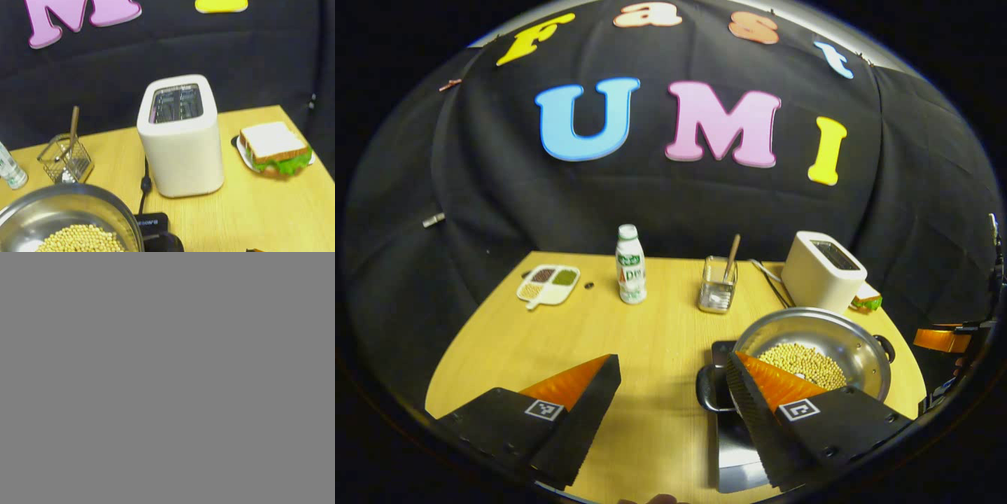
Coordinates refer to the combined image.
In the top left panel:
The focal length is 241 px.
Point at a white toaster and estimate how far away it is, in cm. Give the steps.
Position in the image: (180, 135)
Endpoints: (141, 141), (219, 131)
Apparent size = √((219 - 141)² + (141 - 131)²) = 79 px
True size ≈ 11.6 cm
Depth = focal length · true size / apparent size = 241 · 11.6 / 79 = 35.4 cm
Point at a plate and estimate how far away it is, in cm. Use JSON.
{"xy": [243, 154], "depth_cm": 47.3}
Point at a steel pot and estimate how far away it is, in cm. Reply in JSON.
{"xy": [30, 236], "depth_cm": 30.5}
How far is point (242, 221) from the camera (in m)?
0.366
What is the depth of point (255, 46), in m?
0.704
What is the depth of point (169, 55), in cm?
70.8
